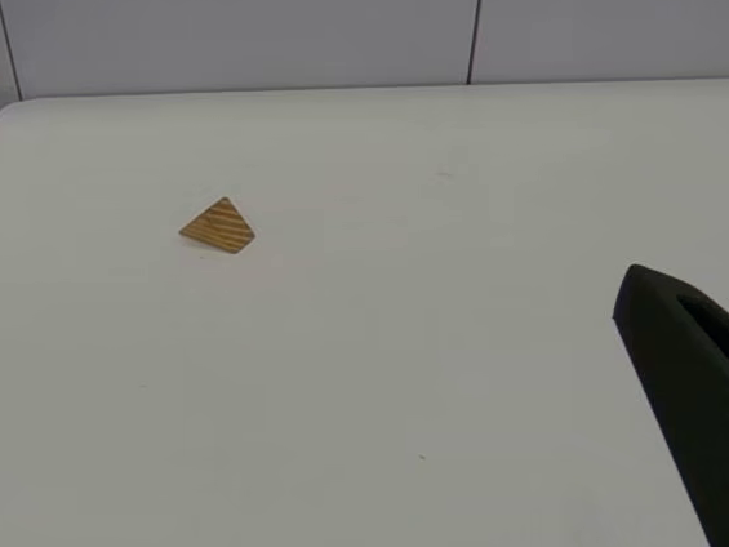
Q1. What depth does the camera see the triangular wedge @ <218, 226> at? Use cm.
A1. 56.6

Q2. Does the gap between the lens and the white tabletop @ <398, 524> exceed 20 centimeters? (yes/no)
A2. Yes.

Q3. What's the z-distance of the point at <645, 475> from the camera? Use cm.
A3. 41.8

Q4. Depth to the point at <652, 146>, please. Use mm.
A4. 683

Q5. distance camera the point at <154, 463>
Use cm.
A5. 40.2

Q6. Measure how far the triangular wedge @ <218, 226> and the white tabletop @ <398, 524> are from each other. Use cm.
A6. 26.2

